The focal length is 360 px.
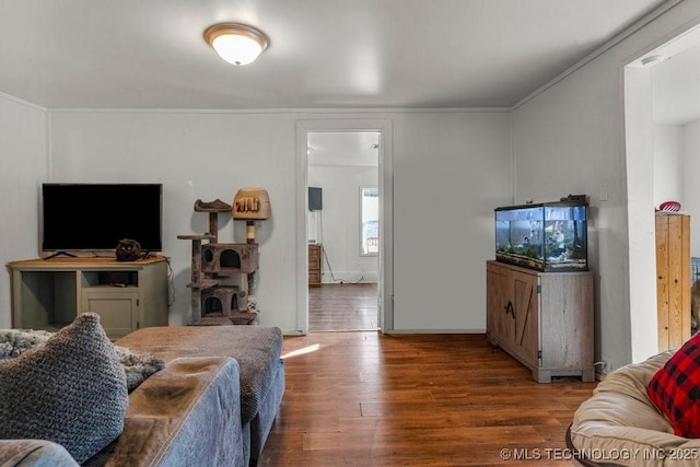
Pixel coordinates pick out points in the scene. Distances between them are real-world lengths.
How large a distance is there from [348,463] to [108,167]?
11.5 feet

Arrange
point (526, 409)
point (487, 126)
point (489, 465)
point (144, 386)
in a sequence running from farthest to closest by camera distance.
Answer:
point (487, 126)
point (526, 409)
point (489, 465)
point (144, 386)

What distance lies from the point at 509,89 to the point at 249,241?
9.02ft

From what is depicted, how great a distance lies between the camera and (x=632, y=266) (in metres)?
2.27

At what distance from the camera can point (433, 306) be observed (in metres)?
3.70

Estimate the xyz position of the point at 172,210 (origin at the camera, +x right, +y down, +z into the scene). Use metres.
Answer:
(-1.79, -0.23, 3.62)

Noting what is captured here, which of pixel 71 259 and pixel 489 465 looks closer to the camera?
pixel 489 465

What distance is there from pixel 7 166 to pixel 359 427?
3675 millimetres

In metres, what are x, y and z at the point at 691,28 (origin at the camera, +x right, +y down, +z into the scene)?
(1.76, -1.05, 1.86)

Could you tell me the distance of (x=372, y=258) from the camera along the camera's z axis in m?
7.02

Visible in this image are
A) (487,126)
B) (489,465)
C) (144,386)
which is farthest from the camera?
(487,126)

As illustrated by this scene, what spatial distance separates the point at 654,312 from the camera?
2.27m

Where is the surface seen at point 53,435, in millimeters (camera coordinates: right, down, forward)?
(-585, 399, 709)

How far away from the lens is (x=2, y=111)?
10.2ft

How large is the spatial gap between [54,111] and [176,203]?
4.83 feet

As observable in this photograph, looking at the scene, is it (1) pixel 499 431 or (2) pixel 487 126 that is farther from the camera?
(2) pixel 487 126

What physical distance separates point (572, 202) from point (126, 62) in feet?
11.0

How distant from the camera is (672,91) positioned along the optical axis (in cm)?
324

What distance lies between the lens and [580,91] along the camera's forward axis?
268 cm

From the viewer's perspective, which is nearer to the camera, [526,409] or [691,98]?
[526,409]

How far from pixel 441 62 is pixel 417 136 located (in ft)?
3.52

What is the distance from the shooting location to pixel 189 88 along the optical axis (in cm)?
305

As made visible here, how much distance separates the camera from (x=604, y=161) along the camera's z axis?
246 centimetres
